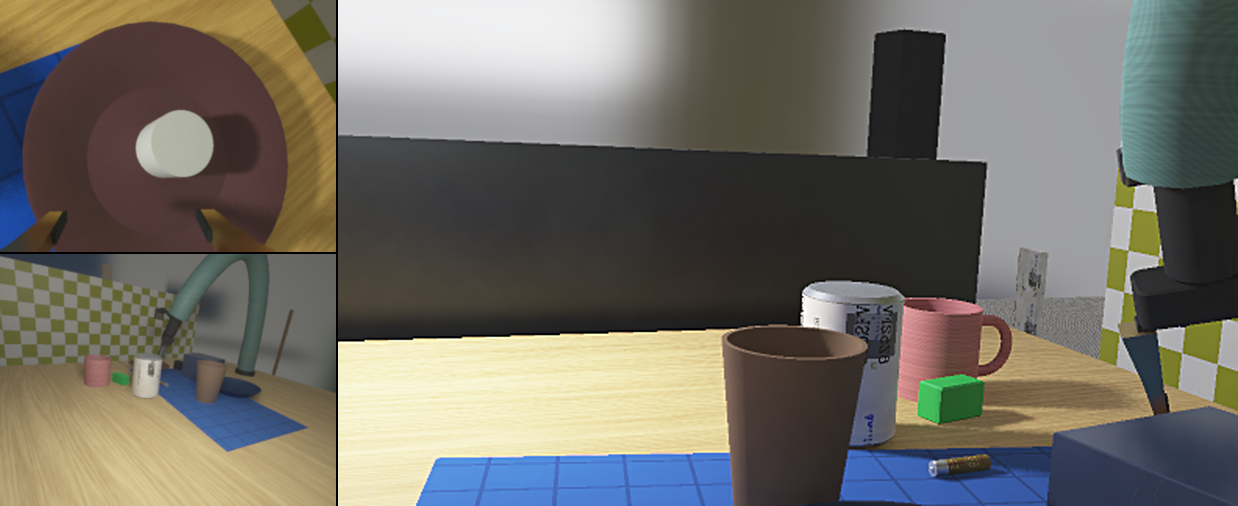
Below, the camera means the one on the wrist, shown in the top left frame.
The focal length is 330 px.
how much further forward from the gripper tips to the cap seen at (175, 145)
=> About 33 millimeters.
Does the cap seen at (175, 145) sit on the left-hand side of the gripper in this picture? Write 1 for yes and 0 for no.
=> 0
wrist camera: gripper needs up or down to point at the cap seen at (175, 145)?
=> Should be up.
